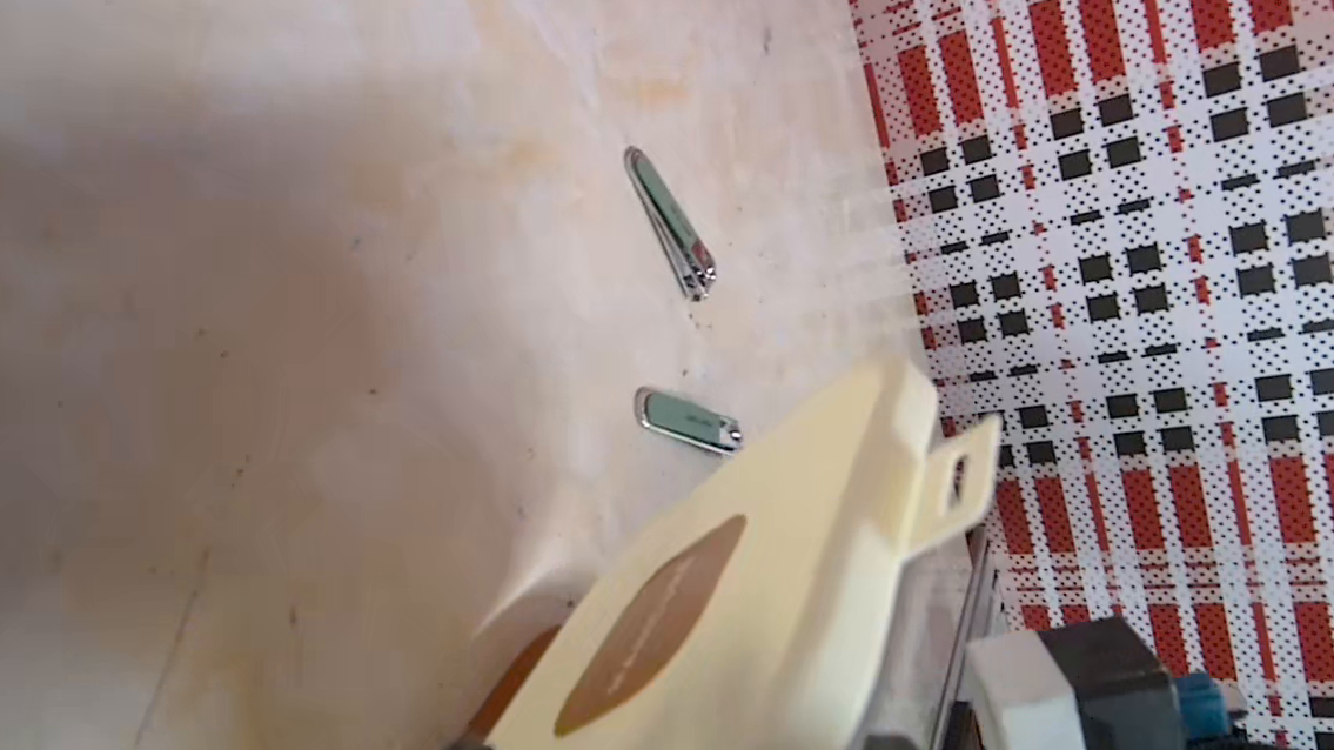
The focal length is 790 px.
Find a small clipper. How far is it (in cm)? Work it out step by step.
Location: (676, 234)
Endpoints: (641, 150), (706, 294)
Apparent span = √((706 − 641)² + (294 − 150)²) = 158 px
True span ≈ 5.5 cm
Depth = focal length × true span ÷ apparent span = 790 × 5.5 ÷ 158 = 27.5 cm
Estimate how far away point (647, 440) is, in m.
0.259
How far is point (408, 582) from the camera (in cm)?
16.9
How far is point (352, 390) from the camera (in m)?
0.164
